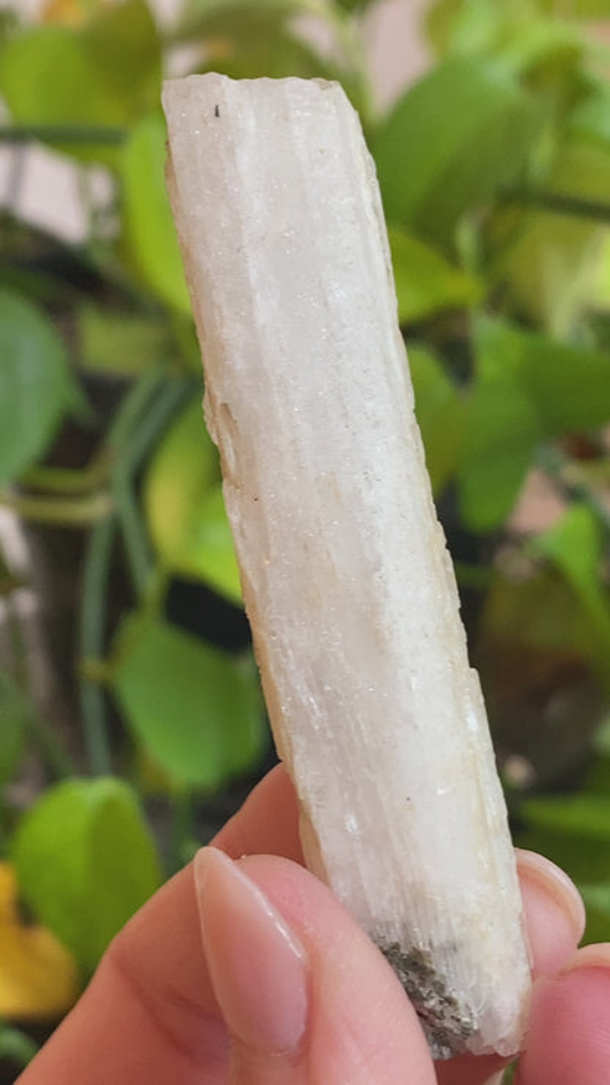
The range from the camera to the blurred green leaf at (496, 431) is 31.6 cm.
